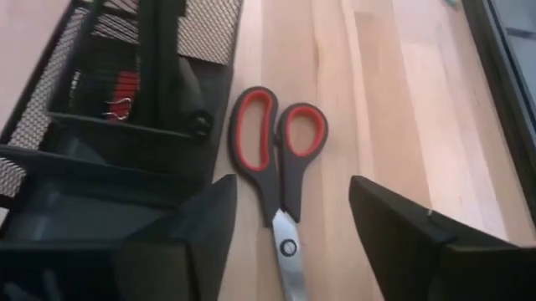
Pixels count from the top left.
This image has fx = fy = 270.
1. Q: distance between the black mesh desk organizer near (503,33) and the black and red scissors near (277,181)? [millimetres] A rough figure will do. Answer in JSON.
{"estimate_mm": 301}
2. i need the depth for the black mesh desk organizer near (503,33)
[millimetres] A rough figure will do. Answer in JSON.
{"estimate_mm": 284}
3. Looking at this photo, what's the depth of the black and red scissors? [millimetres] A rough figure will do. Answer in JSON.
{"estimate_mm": 184}
